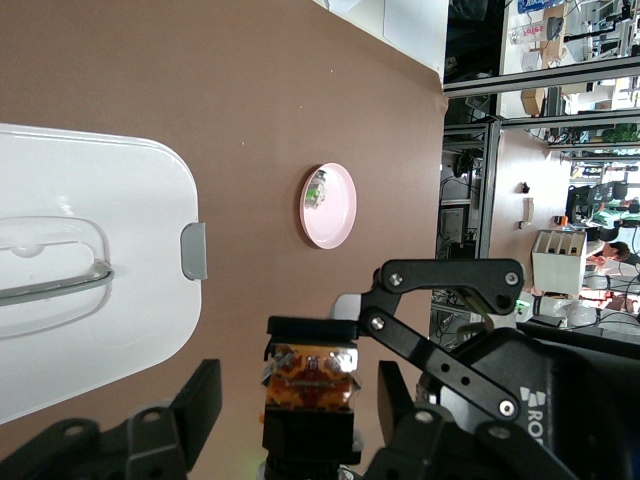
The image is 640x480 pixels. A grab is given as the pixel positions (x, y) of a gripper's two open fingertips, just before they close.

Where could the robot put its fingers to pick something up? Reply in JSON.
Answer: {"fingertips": [[78, 265], [81, 297]]}

